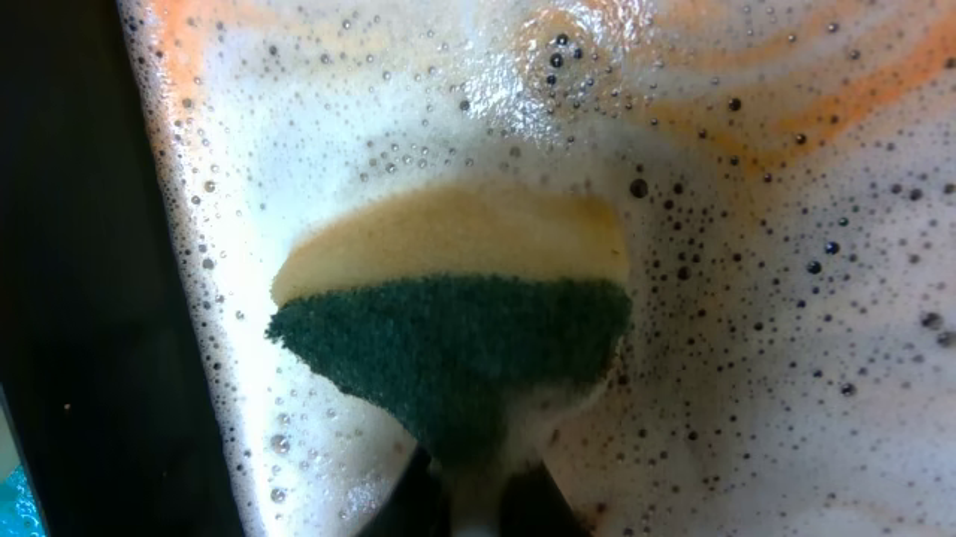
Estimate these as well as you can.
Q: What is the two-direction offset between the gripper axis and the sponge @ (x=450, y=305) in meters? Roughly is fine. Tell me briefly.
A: Approximately 0.00 m left and 0.04 m up.
